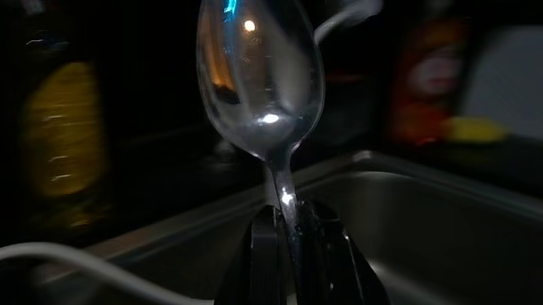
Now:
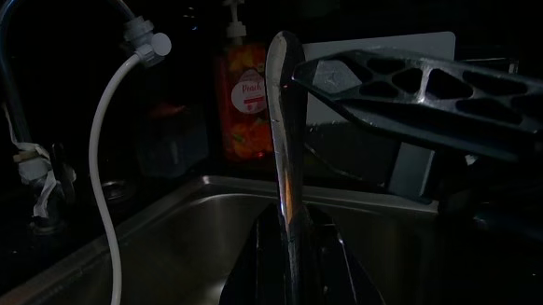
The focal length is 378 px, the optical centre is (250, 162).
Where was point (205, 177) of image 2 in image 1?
[366, 151]
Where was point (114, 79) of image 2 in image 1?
[317, 34]
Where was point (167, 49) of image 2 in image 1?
[378, 9]
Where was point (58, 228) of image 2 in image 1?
[231, 167]
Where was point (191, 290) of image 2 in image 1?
hidden
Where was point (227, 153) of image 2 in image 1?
[393, 132]
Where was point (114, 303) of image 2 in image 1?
hidden
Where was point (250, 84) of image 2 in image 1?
[443, 62]
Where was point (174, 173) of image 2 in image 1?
[337, 140]
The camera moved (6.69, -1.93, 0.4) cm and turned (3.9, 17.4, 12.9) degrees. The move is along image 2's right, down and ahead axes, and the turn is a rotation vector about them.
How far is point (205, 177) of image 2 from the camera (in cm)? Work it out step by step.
Match in image 1: (366, 151)
Lens distortion: small
With the camera's turn undone = (366, 151) rotated by (-3.9, -17.4, -12.9) degrees = (246, 165)
Shift in x = 246 - 205 = 41 px
Pixels from centre = 246 - 250 = -4 px
Depth = (focal length × move right - pixels from centre × move ahead) / shift = (378 × 6.69 - (-4) × 0.4) / 41 = (2528.82 - (-1.6)) / 41 = 2530.42 / 41 = 61.7 cm
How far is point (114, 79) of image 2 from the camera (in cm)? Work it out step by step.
Match in image 1: (317, 34)
Lens distortion: small
With the camera's turn undone = (317, 34) rotated by (-3.9, -17.4, -12.9) degrees = (175, 63)
Shift in x = 175 - 114 = 61 px
Pixels from centre = 175 - 250 = -75 px
Depth = (focal length × move right - pixels from centre × move ahead) / shift = (378 × 6.69 - (-75) × 0.4) / 61 = (2528.82 - (-30)) / 61 = 2558.82 / 61 = 41.9 cm
